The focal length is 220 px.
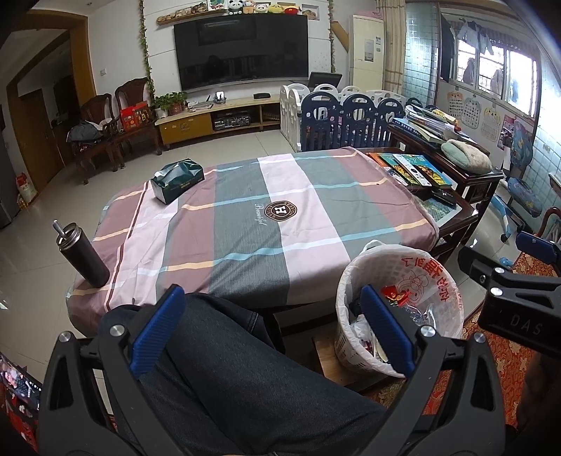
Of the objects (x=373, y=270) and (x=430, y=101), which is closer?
(x=373, y=270)

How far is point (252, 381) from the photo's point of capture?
0.198 meters

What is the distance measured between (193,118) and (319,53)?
6.212 ft

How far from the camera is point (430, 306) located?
0.364 m

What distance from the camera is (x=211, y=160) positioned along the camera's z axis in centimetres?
193.5

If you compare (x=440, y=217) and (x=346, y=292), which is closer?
(x=346, y=292)

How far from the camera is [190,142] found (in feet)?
7.742

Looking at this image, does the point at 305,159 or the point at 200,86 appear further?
the point at 200,86

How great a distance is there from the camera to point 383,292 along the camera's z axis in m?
0.445

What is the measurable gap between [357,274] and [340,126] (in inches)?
65.98

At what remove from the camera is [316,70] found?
2.343 metres

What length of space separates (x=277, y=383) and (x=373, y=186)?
59.9 centimetres

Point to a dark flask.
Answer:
(82,256)

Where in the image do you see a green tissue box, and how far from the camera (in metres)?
[178,179], 0.593 metres

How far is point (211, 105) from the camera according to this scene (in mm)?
2181

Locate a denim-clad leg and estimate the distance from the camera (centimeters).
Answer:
[245,368], 21.0 centimeters

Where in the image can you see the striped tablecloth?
[245, 218]

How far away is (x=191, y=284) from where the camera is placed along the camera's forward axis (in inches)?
15.07

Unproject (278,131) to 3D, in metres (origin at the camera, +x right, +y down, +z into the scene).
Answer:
(0.082, -1.122, 2.416)

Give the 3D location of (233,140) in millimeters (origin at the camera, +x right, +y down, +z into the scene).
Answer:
(-427, -951, 2262)

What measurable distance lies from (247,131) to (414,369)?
8.878 ft
